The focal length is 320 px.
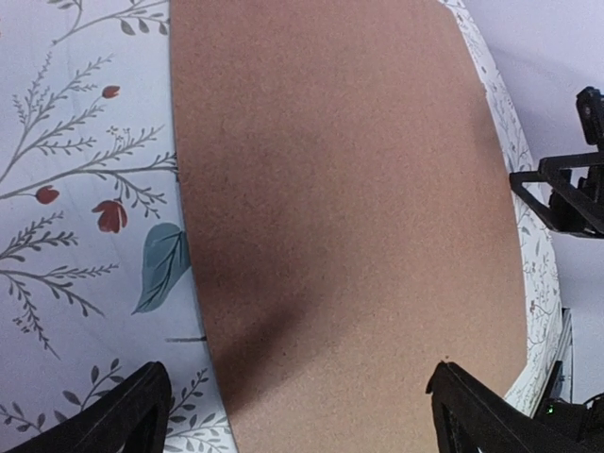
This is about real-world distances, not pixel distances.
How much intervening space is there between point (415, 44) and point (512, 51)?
25.2cm

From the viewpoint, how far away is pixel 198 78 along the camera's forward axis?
0.388 ft

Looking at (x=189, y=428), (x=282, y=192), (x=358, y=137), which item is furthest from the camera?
(x=358, y=137)

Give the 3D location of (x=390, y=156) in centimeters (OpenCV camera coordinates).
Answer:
(5.1, -3.7, 17.3)

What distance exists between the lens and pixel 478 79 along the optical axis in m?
0.281

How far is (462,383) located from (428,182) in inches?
5.50

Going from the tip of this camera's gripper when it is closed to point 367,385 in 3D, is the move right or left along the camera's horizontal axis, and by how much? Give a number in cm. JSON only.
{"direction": "right", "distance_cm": 3.3}

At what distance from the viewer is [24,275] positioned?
76mm

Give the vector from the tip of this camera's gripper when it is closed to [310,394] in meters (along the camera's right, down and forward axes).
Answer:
(0.005, 0.023, 0.031)

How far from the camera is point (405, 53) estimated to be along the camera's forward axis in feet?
0.670

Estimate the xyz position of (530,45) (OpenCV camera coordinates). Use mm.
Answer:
(317, -241, 315)

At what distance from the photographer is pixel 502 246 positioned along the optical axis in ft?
0.809

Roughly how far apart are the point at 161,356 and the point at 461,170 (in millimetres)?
225

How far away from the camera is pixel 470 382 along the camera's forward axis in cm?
7.4

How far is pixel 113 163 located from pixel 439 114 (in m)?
0.212

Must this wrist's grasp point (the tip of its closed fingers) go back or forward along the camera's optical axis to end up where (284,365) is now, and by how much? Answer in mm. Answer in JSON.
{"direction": "forward", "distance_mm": 27}

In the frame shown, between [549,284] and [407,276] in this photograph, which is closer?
[407,276]

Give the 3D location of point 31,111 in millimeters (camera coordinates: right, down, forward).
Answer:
(-94, -39, 82)

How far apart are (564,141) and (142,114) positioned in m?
0.484

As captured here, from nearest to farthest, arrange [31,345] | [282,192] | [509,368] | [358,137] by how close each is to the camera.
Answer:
[31,345]
[282,192]
[358,137]
[509,368]

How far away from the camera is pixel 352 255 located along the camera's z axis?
14.7cm

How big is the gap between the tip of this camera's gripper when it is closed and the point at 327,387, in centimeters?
4.4

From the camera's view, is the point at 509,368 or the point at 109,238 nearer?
the point at 109,238

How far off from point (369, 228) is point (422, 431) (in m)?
0.134

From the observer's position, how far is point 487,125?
0.879ft

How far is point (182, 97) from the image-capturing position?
114mm
